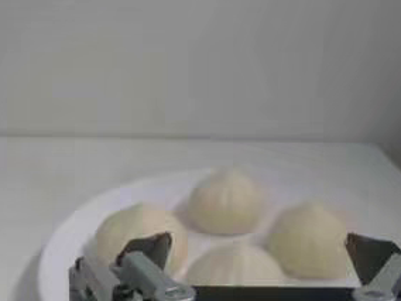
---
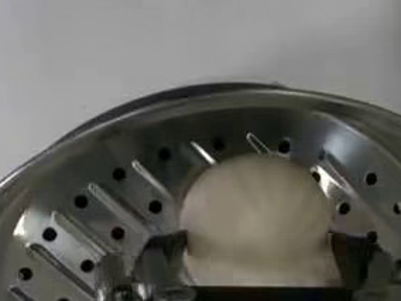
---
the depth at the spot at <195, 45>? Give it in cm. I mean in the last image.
37.8 centimeters

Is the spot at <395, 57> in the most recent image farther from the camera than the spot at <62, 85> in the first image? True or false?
false

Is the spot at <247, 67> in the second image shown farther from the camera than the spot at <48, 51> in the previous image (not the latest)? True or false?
false

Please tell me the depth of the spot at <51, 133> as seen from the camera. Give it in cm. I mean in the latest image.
37.8 centimeters

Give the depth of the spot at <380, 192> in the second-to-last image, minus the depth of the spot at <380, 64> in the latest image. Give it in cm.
13.0 centimeters

